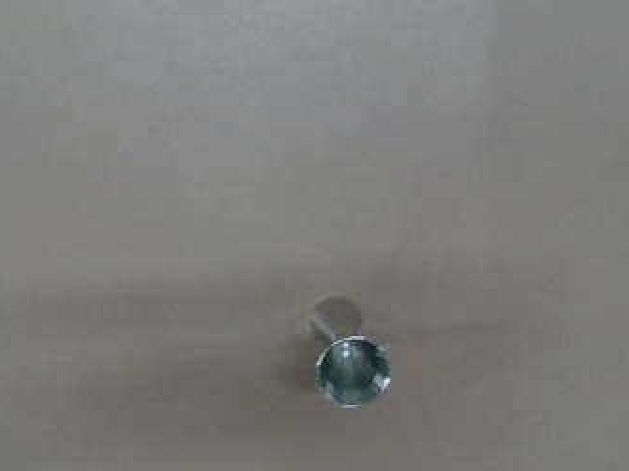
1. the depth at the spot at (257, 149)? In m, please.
0.564 m
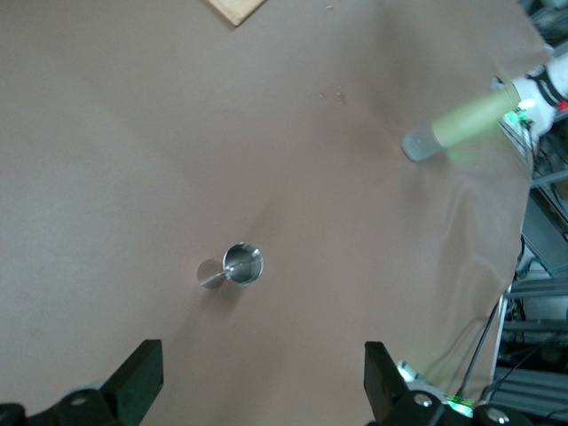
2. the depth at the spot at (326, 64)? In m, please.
0.723 m
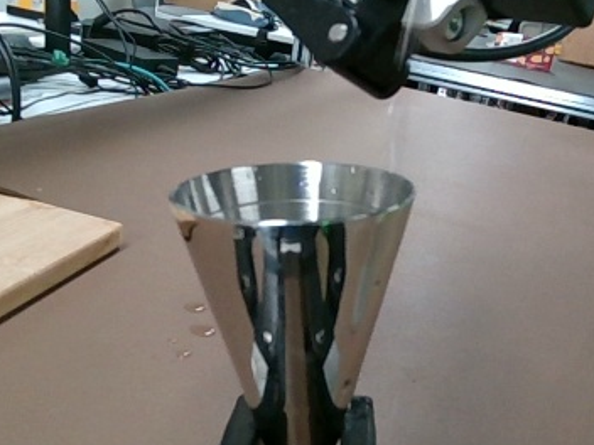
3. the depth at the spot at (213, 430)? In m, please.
0.334 m
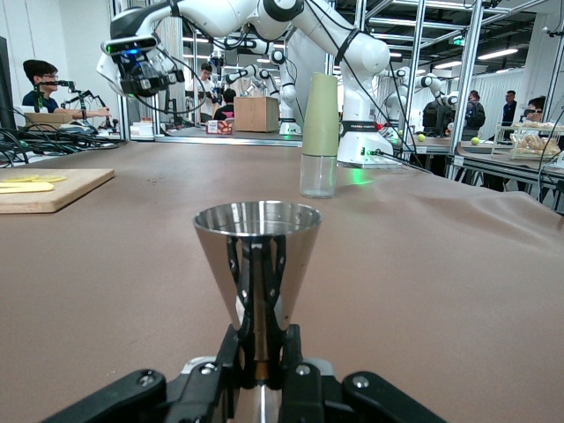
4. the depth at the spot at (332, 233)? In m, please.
0.475 m
